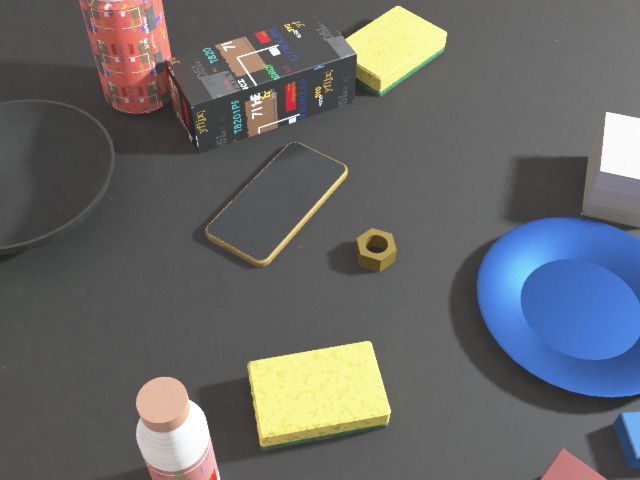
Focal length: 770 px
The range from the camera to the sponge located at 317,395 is 0.576 metres.
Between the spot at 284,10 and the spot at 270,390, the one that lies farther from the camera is the spot at 284,10.
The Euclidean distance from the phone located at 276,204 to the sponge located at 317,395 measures 0.208 metres.
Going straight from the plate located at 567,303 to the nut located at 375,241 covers 0.173 metres.
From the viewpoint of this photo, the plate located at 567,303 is 0.656 metres away.
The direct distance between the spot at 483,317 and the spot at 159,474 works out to 0.288 metres.
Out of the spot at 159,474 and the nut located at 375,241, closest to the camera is the spot at 159,474.
